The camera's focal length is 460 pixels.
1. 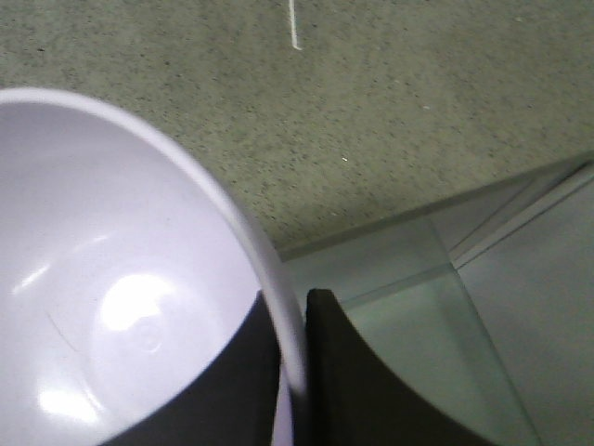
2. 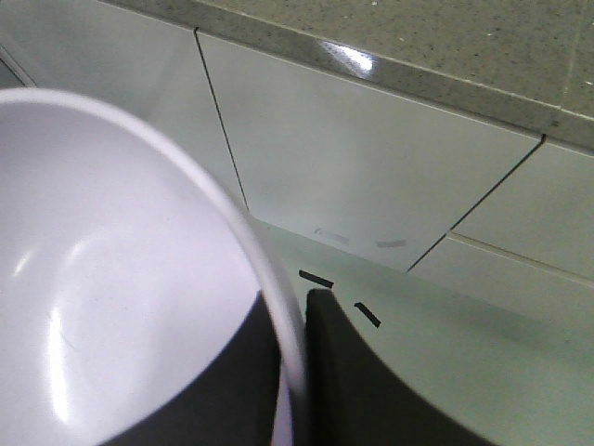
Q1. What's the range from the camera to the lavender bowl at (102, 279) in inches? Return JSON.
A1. {"answer_in": 6.2}

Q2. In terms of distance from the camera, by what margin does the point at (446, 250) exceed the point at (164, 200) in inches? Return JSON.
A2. {"answer_in": 26.5}

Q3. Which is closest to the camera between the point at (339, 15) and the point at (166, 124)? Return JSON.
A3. {"answer": "point at (339, 15)"}

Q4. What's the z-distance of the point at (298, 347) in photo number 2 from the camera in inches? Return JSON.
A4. {"answer_in": 3.7}

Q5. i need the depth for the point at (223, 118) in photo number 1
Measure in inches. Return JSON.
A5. {"answer_in": 16.3}

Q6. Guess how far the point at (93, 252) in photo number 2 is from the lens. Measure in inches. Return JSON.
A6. {"answer_in": 6.2}

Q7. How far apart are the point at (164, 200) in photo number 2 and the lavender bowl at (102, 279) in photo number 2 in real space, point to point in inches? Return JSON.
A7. {"answer_in": 1.5}

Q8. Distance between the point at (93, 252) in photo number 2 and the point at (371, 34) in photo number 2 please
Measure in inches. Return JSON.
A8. {"answer_in": 15.2}

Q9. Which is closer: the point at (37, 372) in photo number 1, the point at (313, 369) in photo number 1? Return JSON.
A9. {"answer": "point at (313, 369) in photo number 1"}

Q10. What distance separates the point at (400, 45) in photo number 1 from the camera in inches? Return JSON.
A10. {"answer_in": 17.3}

